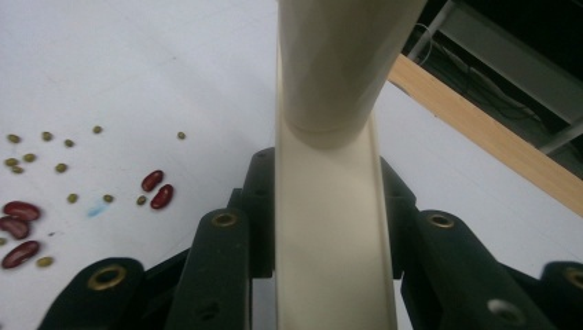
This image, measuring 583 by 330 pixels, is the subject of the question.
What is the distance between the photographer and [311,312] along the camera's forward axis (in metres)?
0.067

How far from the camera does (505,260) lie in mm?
226

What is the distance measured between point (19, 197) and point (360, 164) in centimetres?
18.3

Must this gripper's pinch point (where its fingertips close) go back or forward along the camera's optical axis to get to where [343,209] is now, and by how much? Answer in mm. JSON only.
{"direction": "back", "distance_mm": 34}

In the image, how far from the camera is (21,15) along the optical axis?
0.741ft

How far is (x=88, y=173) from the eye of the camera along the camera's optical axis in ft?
0.579

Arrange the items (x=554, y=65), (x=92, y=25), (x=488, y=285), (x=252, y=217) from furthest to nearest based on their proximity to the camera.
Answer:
1. (x=554, y=65)
2. (x=92, y=25)
3. (x=252, y=217)
4. (x=488, y=285)

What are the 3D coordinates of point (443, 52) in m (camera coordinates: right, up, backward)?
(0.772, 0.566, -1.504)

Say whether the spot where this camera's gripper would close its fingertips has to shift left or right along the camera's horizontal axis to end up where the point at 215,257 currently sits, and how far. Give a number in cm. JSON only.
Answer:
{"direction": "left", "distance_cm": 2.4}

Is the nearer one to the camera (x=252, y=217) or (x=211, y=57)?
(x=252, y=217)

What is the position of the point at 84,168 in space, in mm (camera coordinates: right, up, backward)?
(-123, -2, -178)

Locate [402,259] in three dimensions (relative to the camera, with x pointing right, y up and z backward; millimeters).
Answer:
(28, -24, -76)

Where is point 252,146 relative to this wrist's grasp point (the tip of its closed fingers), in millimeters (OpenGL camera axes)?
(-37, 20, -107)

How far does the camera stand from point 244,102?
0.787 feet

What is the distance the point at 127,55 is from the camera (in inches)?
9.17

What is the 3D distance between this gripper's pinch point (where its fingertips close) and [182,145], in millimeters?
125

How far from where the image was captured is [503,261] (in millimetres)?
226

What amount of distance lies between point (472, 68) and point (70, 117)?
1.741 metres

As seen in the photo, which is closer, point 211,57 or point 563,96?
point 211,57

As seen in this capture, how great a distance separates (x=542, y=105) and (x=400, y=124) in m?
1.479

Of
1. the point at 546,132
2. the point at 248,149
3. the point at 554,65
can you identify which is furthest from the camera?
the point at 546,132

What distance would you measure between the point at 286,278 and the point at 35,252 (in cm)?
14.9

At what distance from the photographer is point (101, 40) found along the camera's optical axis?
0.769ft

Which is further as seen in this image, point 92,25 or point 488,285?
point 92,25

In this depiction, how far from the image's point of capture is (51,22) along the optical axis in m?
0.230

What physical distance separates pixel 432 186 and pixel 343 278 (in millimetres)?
206

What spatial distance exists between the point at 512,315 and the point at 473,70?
5.893 ft
